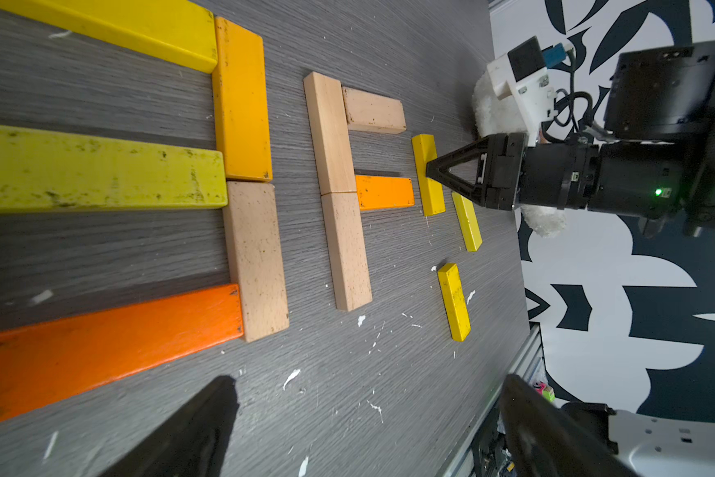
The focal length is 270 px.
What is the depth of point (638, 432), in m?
0.310
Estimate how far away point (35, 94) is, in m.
0.118
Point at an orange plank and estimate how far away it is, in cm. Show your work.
Location: (44, 363)
Edges: (103, 311), (118, 379)
Size in the image = √((118 - 103)² + (379 - 311)²) = 70 px
Physical size ≈ 2.8 cm
Depth = focal length · physical size / size in the image = 270 · 2.8 / 70 = 10.8 cm
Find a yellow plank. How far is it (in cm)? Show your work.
Location: (237, 76)
Edges: (235, 24), (245, 180)
Size in the image = √((245 - 235)² + (180 - 24)²) = 156 px
Physical size ≈ 9.2 cm
Depth = focal length · physical size / size in the image = 270 · 9.2 / 156 = 15.9 cm
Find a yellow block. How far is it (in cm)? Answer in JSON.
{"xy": [68, 176], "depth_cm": 11.3}
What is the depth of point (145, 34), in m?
0.137
